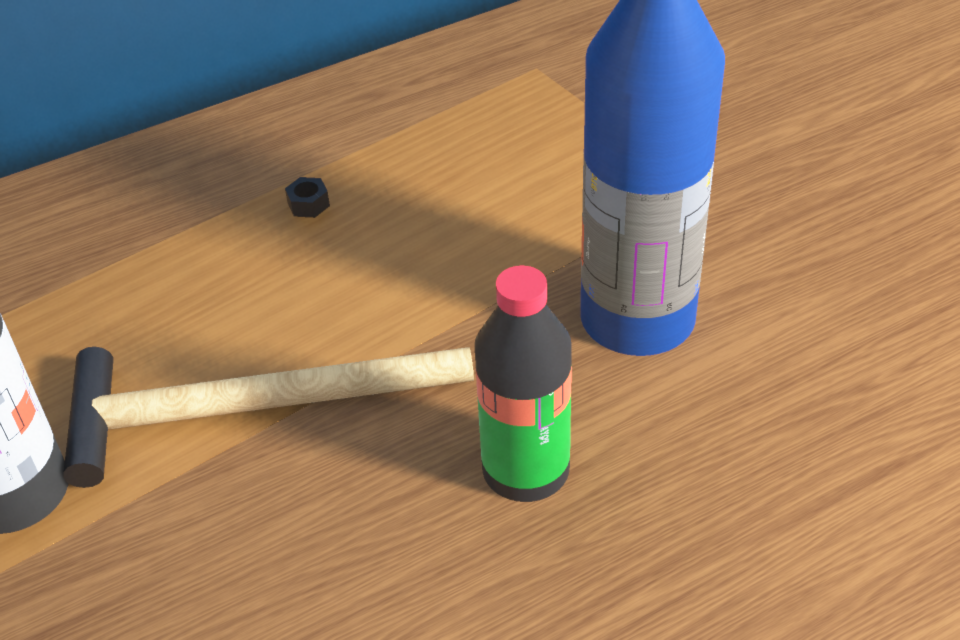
the camera and the hammer near (230, 397) more than 60 inches apart? Nope
Quick sanity check: the spot at (514, 305) more than 10 inches out from the camera? Yep
Taking depth into account, what's the distance between the nut near (307, 197) and the bottle near (524, 390) in inches? Number only. 14.3
Given the bottle near (524, 390) and the spot at (238, 254), return the one farther from the camera. spot at (238, 254)
